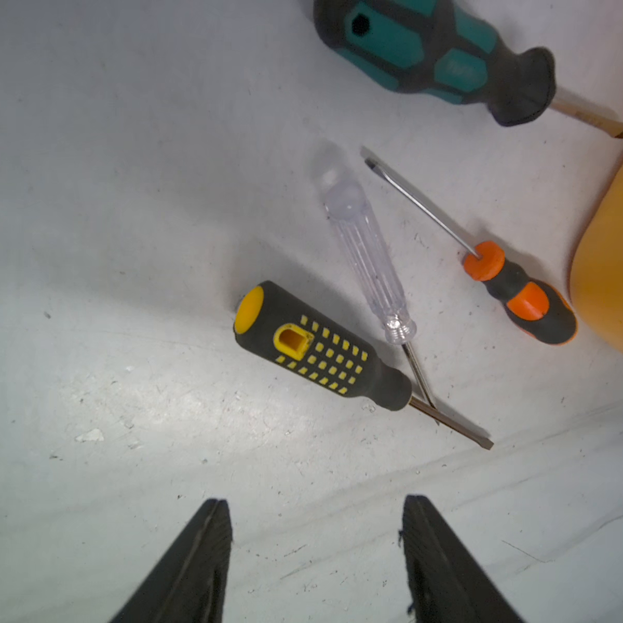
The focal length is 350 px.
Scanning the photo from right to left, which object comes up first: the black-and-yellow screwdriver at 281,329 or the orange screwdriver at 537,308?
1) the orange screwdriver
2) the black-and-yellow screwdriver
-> 1
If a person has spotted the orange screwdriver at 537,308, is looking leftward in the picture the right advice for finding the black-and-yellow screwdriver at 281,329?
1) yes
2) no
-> 1
